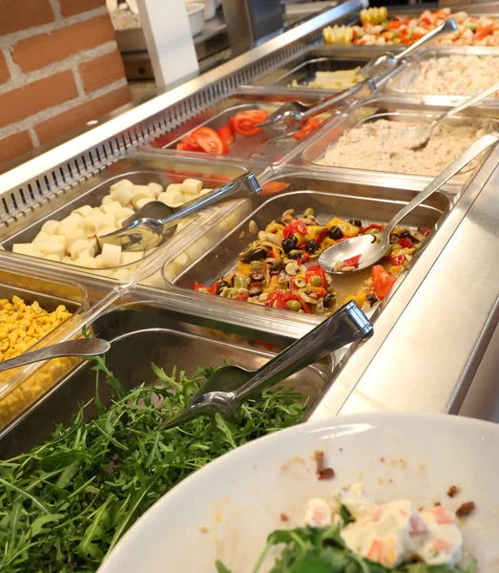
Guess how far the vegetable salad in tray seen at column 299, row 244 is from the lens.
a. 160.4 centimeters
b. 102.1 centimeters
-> b.
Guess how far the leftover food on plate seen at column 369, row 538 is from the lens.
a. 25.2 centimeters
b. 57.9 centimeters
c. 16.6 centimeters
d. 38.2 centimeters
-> b.
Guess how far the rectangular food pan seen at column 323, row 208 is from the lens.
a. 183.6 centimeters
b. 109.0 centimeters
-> b.
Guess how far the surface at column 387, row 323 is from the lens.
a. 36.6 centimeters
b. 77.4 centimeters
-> b.
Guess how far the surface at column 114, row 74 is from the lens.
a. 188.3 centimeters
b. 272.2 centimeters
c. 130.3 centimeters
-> c.
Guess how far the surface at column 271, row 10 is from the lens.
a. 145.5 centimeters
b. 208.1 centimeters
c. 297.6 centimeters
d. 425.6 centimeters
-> a.
